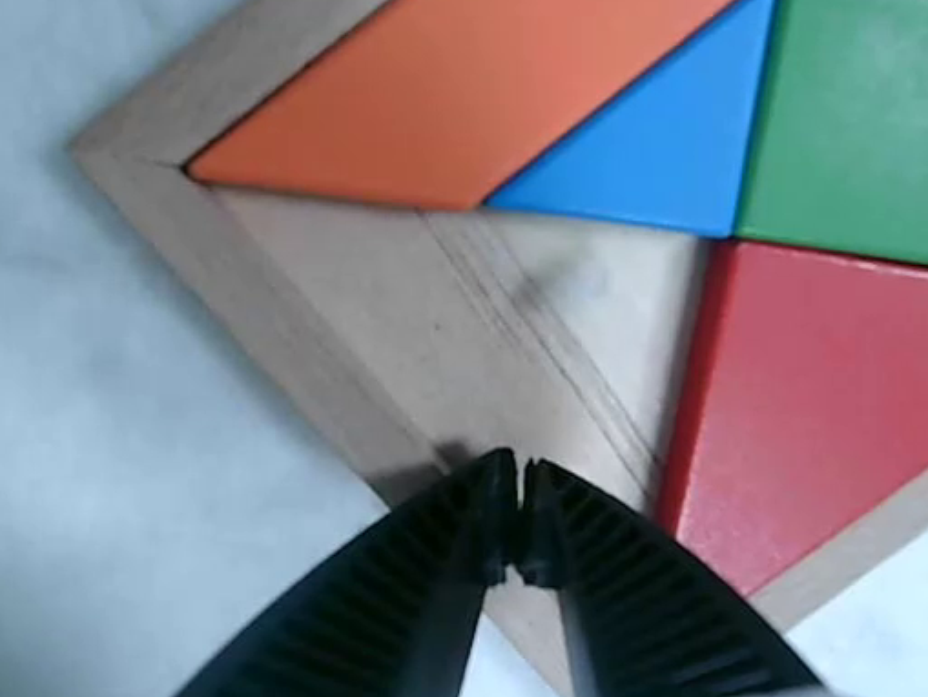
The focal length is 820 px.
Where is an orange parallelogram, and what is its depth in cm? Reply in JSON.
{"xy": [485, 57], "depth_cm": 10.8}
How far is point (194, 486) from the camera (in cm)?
12.0
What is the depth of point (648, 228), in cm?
12.3
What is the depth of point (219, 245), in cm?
11.2
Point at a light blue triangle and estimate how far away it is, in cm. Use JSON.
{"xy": [657, 137], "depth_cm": 11.4}
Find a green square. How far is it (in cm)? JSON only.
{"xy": [885, 112], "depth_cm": 11.9}
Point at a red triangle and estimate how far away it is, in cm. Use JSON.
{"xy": [866, 395], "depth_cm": 13.0}
